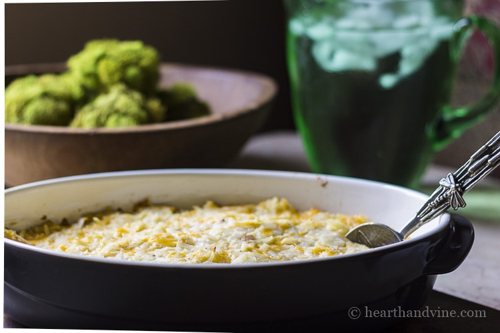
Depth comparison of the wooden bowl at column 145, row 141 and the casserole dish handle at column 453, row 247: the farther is the wooden bowl.
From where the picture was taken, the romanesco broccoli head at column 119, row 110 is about 90.2 centimeters away.
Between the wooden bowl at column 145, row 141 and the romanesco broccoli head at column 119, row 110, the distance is 6.2 centimeters.
